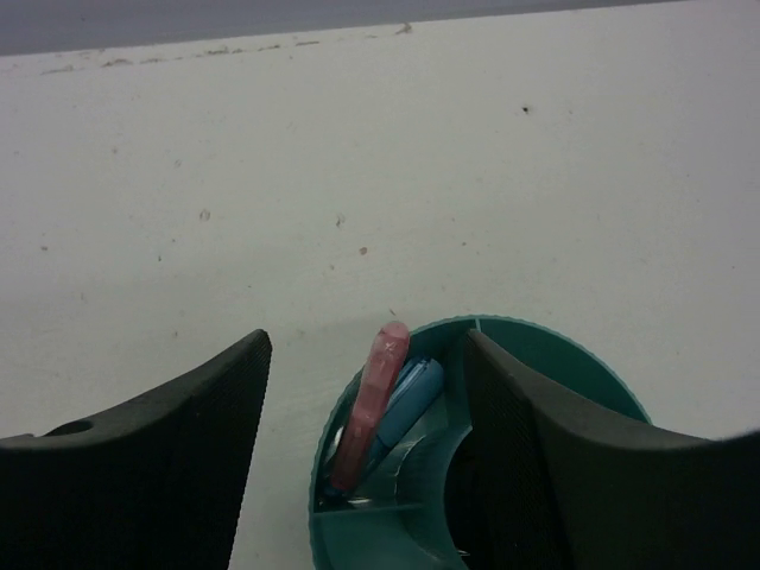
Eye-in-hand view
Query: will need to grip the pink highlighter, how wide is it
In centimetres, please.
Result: 1.2
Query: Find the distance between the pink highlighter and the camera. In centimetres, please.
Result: 18.4
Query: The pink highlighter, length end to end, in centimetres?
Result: 7.1
